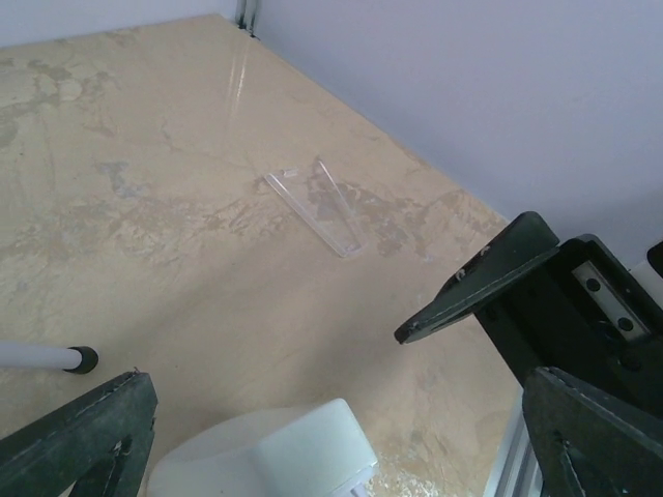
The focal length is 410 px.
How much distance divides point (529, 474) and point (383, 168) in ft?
1.327

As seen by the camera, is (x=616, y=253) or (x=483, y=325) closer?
(x=483, y=325)

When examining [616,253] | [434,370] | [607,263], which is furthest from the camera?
[616,253]

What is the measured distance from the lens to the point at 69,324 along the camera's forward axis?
31.4cm

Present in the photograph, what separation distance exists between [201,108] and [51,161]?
195 mm

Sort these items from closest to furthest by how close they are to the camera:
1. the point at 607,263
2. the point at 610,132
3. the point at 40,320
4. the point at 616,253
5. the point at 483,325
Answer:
the point at 607,263 < the point at 483,325 < the point at 40,320 < the point at 610,132 < the point at 616,253

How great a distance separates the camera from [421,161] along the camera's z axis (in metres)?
0.630

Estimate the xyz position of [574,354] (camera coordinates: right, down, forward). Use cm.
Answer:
(11.0, 4.8, 18.2)

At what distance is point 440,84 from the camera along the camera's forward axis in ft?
2.055

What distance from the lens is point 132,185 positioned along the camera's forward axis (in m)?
0.415

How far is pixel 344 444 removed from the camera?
0.135 metres

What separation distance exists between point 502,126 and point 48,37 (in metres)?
0.633

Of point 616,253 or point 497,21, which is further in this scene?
point 616,253

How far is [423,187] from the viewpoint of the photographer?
0.589 meters

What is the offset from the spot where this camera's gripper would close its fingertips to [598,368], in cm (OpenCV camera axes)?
(11.4, 1.8, 7.8)

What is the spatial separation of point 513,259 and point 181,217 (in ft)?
1.108

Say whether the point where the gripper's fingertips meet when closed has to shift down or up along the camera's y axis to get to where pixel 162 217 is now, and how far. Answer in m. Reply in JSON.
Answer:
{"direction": "up", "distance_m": 0.066}

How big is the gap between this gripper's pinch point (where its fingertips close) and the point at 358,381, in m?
0.287

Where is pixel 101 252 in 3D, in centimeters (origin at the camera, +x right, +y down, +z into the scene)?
(-20.7, 0.2, 35.9)

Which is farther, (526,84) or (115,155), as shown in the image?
(526,84)

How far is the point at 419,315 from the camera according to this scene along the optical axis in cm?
15.4

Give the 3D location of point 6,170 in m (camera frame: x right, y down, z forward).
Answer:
(-0.307, -0.075, 0.377)

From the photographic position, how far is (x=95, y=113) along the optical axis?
46.0cm

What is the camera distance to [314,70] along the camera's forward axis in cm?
73.7

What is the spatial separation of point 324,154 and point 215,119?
0.150 metres

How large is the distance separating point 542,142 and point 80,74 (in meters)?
0.628

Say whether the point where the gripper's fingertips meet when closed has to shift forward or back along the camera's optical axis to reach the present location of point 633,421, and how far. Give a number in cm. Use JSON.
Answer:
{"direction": "back", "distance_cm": 3.1}
